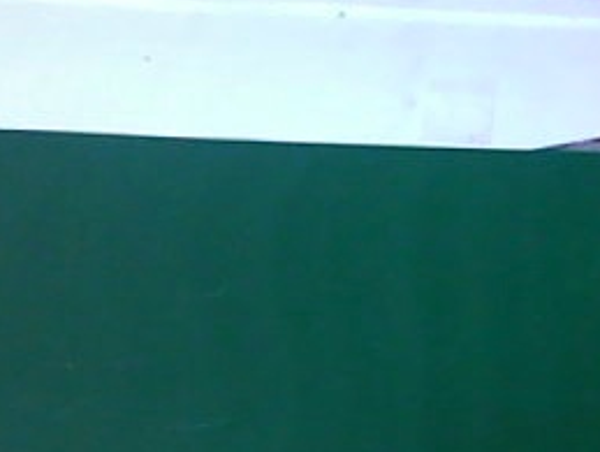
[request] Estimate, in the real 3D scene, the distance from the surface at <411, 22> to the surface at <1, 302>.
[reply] 25.9 cm
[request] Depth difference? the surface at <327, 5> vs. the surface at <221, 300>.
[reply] 20.9 cm
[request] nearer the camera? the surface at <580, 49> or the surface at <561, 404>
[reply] the surface at <561, 404>
